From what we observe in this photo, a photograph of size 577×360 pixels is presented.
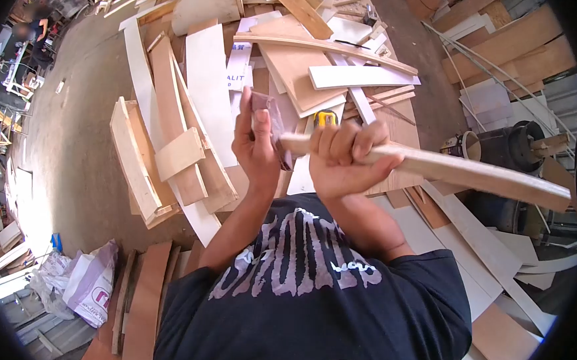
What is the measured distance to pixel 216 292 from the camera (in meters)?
0.247

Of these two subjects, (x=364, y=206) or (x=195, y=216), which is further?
(x=195, y=216)

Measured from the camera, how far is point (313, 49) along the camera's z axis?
24.51 inches

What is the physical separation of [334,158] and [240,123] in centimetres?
16.0

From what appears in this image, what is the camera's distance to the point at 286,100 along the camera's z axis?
669 millimetres

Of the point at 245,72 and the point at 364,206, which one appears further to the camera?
the point at 245,72

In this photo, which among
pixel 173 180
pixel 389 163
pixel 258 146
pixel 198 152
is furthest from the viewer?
pixel 173 180

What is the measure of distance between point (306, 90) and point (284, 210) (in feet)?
1.331

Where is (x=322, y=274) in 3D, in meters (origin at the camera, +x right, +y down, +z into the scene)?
(0.045, 0.126, 0.248)

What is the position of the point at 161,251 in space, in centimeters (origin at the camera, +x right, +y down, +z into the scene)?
(-91.7, 54.0, 120.8)

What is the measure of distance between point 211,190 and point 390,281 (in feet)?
1.714

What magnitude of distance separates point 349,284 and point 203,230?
54.2 centimetres

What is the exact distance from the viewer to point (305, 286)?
0.799ft

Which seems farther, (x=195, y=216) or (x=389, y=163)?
(x=195, y=216)

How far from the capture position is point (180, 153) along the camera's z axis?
1.781ft

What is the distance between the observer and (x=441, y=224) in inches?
44.00

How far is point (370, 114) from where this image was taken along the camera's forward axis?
66.4 centimetres

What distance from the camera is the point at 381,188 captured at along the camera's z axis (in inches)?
28.03

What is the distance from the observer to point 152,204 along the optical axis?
53.0 centimetres

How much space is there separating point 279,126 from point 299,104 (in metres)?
0.378

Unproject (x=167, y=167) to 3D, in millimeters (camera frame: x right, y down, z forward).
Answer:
(-385, -34, 564)

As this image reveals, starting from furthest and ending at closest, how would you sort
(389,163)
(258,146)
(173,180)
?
1. (173,180)
2. (258,146)
3. (389,163)

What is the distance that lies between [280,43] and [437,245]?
4.705 ft
